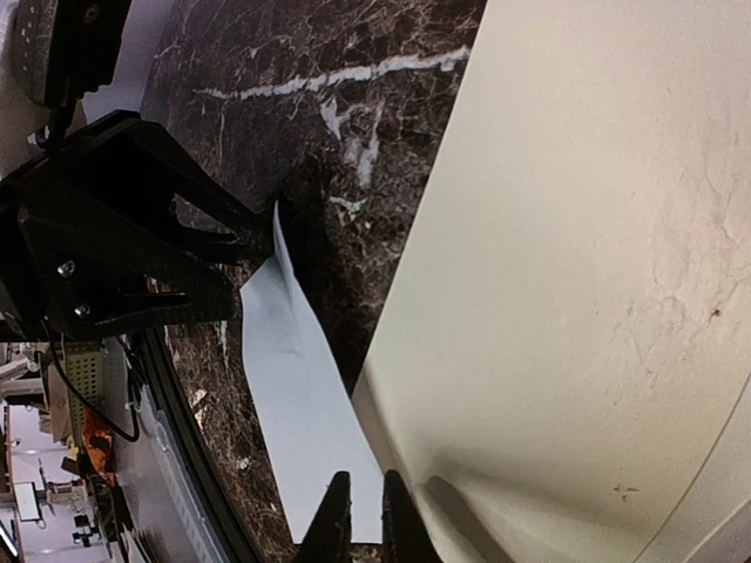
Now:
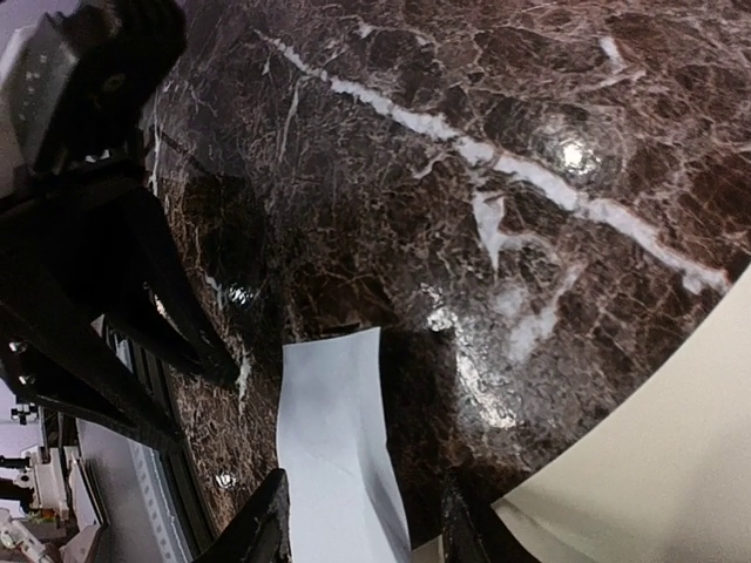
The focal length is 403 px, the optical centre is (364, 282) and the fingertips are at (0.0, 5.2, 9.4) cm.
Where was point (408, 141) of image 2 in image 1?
[284, 101]
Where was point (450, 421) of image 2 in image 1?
[341, 256]
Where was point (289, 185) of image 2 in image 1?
[227, 175]
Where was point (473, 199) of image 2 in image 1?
[320, 109]
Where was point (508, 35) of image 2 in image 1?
[323, 9]
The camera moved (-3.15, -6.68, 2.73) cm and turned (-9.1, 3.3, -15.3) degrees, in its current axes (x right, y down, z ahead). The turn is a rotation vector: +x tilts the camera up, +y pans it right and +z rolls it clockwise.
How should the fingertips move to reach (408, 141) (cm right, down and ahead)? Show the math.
In image 1: (284, 101)
Lens distortion: too large to triangulate
Depth by eye: about 11.6 cm
Right of the camera: about 1.3 cm
Down from the camera: about -4.3 cm
From the fingertips = (right, down, depth) - fingertips = (1.3, -4.3, 11.6) - (0.0, 5.2, 9.4) = (1.3, -9.5, 2.2) cm
Is that point where the fingertips would close? no
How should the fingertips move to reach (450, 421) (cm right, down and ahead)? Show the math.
In image 1: (341, 256)
Lens distortion: small
Without the rotation = (341, 256) rotated by (9.1, -3.3, 15.3) degrees = (334, 182)
Disparity in y = 182 - 421 = -239 px
Pixels from centre = 182 - 282 = -100 px
Depth = (focal length * move down - pixels from centre * move ahead) / disparity = (403 * (-6.68) - (-100) * 2.73) / (-239) = (-2692.04 - (-273)) / (-239) = -2419.04 / (-239) = 10.1 cm
Right of the camera: about 2.3 cm
Down from the camera: about 3.7 cm
From the fingertips = (right, down, depth) - fingertips = (2.3, 3.7, 10.1) - (0.0, 5.2, 9.4) = (2.3, -1.5, 0.7) cm
Is that point where the fingertips would close? maybe
